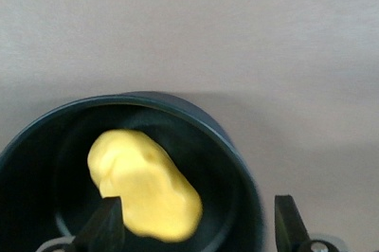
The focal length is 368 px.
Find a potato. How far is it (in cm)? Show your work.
Position in the image: (144, 186)
Endpoints: (100, 134), (187, 239)
Apparent span = sqrt((187 - 100)^2 + (239 - 134)^2) = 136 px
Actual span ≈ 9.5 cm
Distance = focal length * actual span / apparent span = 368 * 9.5 / 136 = 25.7 cm
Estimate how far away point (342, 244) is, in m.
0.302
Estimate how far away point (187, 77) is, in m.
0.293
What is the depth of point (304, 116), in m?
0.296
